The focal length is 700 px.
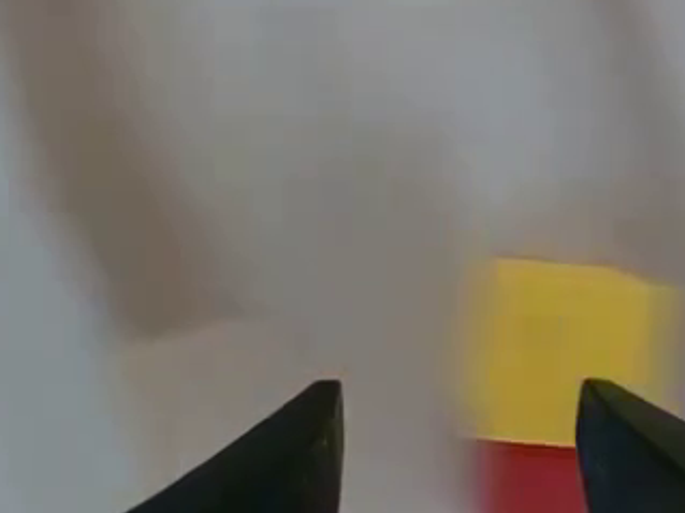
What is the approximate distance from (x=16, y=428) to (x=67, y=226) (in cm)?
4.8

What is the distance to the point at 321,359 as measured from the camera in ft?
0.503

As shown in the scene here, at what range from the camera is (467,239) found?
148mm

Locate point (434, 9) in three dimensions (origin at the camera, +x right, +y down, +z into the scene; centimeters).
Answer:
(1.9, -5.1, 14.4)

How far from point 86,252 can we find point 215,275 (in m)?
0.029

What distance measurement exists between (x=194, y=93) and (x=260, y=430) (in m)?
0.088

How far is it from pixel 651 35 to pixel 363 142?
6.3 centimetres

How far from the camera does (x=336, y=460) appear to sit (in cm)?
9.3

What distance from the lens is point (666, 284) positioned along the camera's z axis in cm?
14.6

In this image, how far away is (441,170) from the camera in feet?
0.483

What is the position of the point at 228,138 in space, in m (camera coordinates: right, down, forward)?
(-0.024, -0.025, 0.150)

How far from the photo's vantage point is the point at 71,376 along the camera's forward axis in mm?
158

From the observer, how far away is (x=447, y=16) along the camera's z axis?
14.4 cm

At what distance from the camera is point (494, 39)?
144 millimetres

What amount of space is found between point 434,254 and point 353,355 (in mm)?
29

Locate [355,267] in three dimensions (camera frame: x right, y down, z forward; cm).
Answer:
(0.3, 0.2, 15.1)

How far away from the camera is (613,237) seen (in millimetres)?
146

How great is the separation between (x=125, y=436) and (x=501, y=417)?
8.6cm
